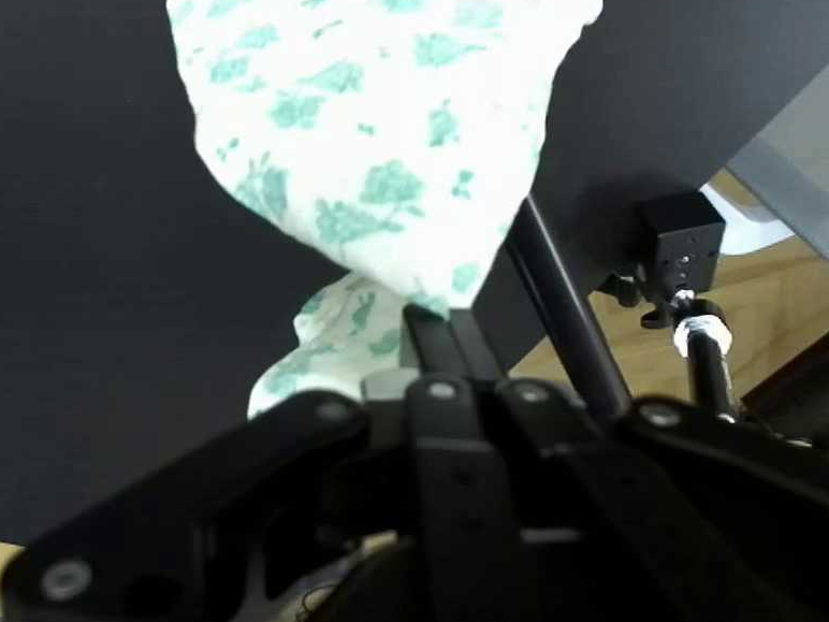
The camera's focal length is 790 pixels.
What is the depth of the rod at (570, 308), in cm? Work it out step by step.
Real span ≈ 2.0 cm
Edge pixels: (541, 324), (587, 300)
Span in pixels = sqrt((587 - 541)^2 + (324 - 300)^2) = 52 px
Depth = focal length * real span / span in pixels = 790 * 2.0 / 52 = 30.4 cm
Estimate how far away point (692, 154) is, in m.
0.51
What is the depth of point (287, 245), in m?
0.53
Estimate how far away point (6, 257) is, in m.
0.51
